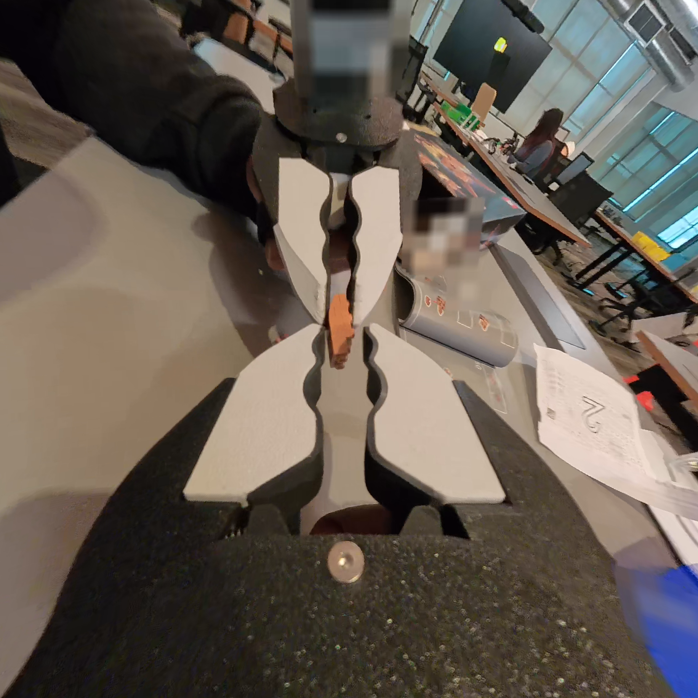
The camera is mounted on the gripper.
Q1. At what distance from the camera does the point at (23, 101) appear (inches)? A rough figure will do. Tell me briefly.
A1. The point at (23, 101) lies at roughly 53 inches from the camera.

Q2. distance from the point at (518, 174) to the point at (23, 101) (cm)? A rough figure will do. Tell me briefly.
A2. Measured point to point, the point at (518, 174) and the point at (23, 101) are 335 centimeters apart.

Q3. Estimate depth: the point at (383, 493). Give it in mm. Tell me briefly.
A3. The point at (383, 493) is at a depth of 73 millimeters.

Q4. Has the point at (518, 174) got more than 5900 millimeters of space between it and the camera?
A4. No

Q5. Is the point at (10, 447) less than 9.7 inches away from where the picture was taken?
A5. Yes

